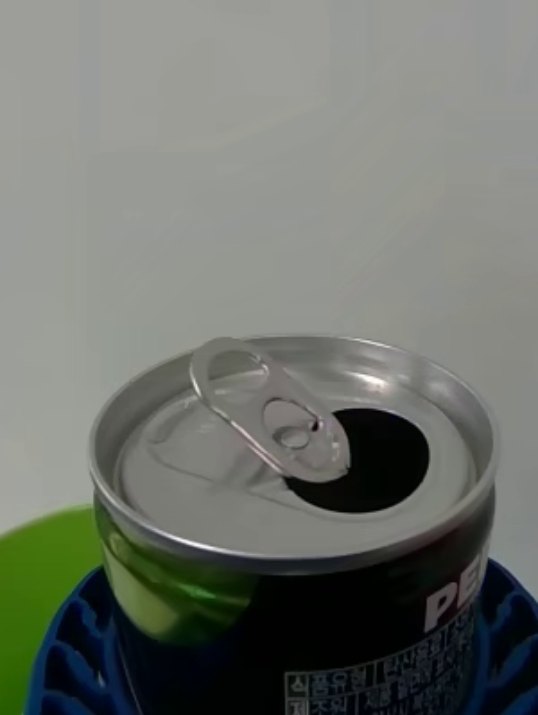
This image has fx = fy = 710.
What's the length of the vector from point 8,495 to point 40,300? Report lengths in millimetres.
About 256 mm.
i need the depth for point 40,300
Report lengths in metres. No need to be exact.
About 0.47 m.
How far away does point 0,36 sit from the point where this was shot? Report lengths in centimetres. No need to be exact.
About 39 cm.
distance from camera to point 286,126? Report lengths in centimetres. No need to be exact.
About 29 cm.
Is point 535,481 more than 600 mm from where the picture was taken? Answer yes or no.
No.
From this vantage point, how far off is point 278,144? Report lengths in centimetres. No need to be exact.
About 29 cm.
